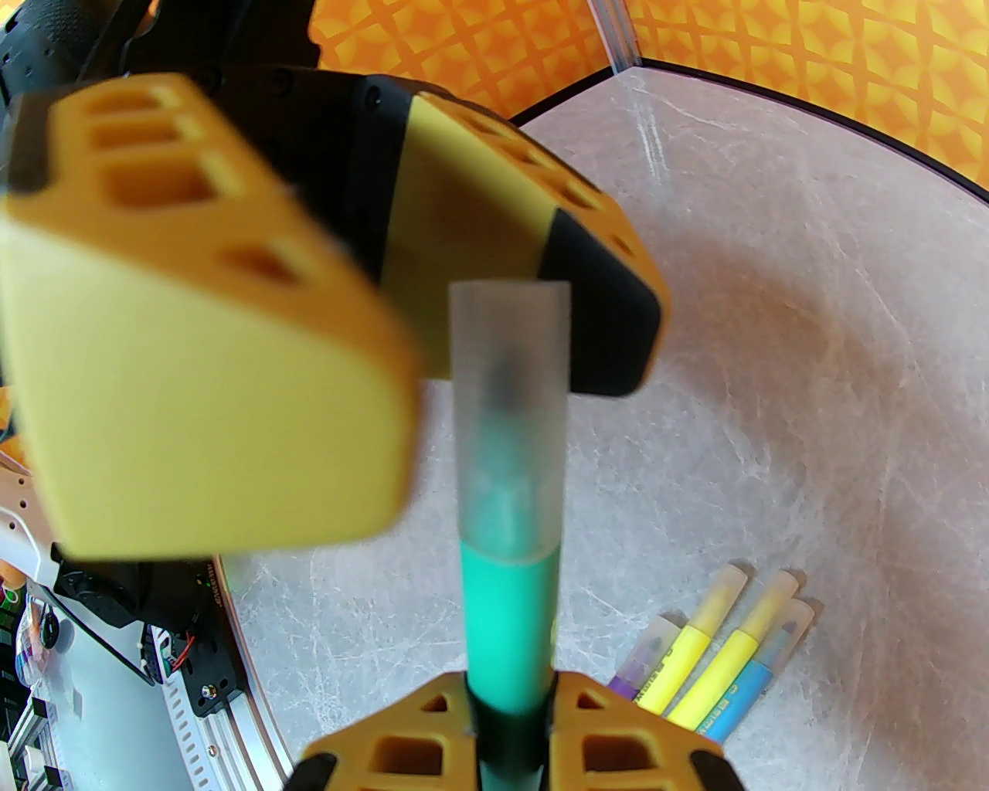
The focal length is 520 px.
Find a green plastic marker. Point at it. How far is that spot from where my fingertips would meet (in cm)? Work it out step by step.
Where the fingertips would meet: at (512, 684), depth ≈ 9.0 cm
Green plastic marker: at (510, 330), depth ≈ 5.7 cm
Ahead = object depth − fingertip depth = 5.7 − 9.0 = -3.3 cm
Right of the fingertips ≈ -0.1 cm
Down from the fingertips ≈ -5.9 cm
Total distance = √(ahead² + right² + down²) = √((-3.3)² + (-0.1)² + (-5.9)²) = 6.8 cm
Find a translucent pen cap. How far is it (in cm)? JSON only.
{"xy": [726, 589], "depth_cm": 22.5}
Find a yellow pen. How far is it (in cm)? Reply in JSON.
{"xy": [695, 636], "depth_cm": 21.4}
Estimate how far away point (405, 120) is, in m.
0.08
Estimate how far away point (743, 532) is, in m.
0.24
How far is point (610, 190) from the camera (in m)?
0.42
